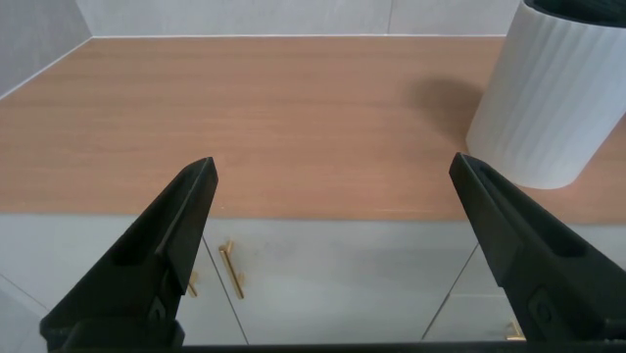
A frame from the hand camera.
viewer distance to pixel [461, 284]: 56.4 centimeters.
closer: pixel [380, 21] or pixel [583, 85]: Pixel [583, 85].
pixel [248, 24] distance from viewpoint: 82.5 centimeters.
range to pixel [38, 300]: 64.1 centimeters.
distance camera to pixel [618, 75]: 31.6 centimeters.
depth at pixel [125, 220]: 40.7 centimeters.
